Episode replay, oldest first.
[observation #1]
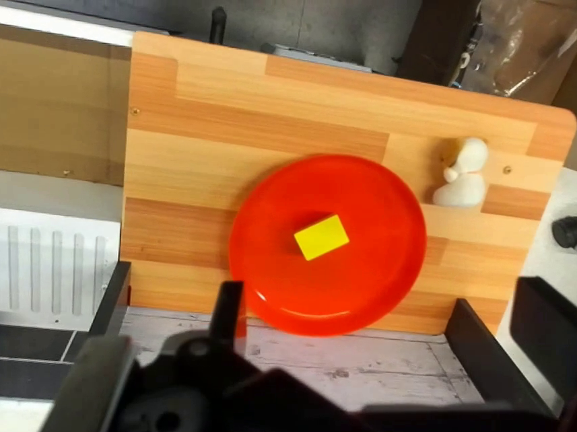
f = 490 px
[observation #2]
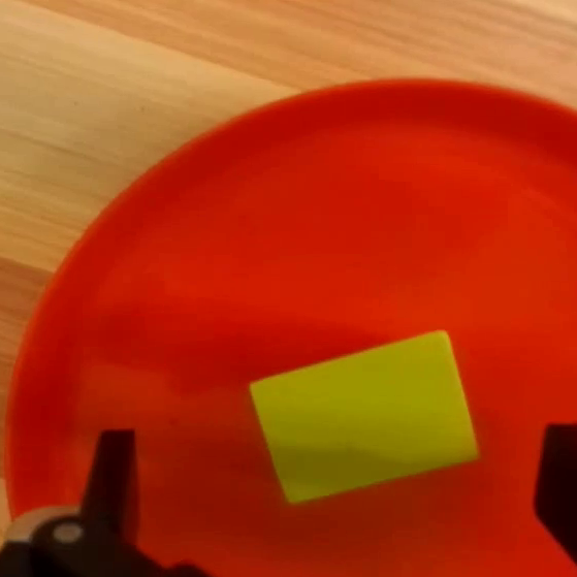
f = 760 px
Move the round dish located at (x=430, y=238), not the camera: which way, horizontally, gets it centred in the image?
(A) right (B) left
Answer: (B) left
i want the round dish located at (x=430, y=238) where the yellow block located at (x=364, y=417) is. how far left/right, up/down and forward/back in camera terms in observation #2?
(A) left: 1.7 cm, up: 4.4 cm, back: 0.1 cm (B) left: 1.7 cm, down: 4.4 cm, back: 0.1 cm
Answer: (B) left: 1.7 cm, down: 4.4 cm, back: 0.1 cm
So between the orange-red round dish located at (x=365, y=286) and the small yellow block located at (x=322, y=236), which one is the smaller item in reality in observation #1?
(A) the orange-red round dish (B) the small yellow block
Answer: (B) the small yellow block
